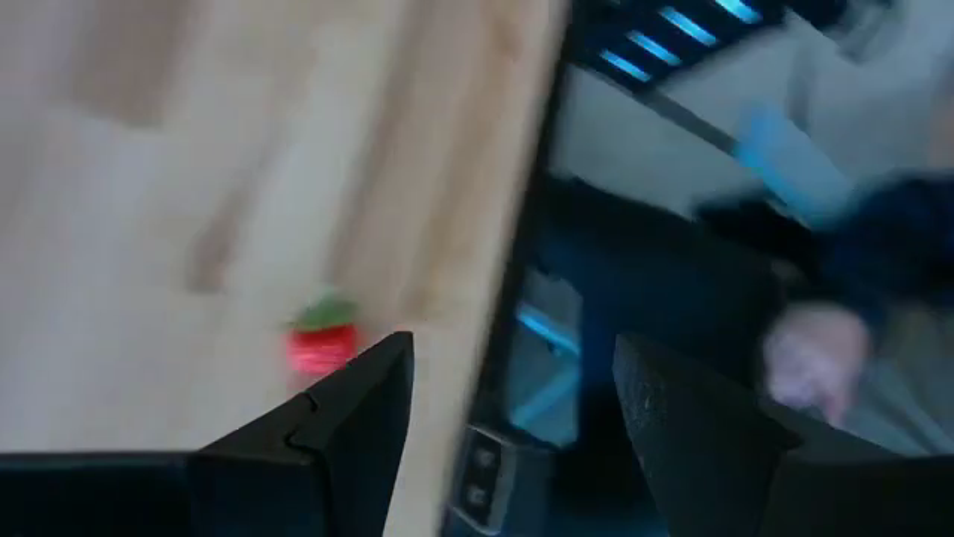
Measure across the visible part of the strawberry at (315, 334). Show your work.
Physical size ≈ 3.0 cm
Edge pixels: (289, 334), (357, 334)
Size in pixels = 357 - 289 = 68 px
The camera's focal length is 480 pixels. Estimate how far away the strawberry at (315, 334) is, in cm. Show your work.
Distance from the camera = focal length × physical size / size in pixels = 480 × 3.0 / 68 = 21.2 cm
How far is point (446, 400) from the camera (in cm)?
24.6
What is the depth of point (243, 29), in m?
0.223
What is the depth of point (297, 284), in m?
0.219
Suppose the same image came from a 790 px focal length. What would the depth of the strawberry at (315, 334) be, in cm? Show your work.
Distance from the camera = focal length × physical size / size in pixels = 790 × 3.0 / 68 = 34.9 cm
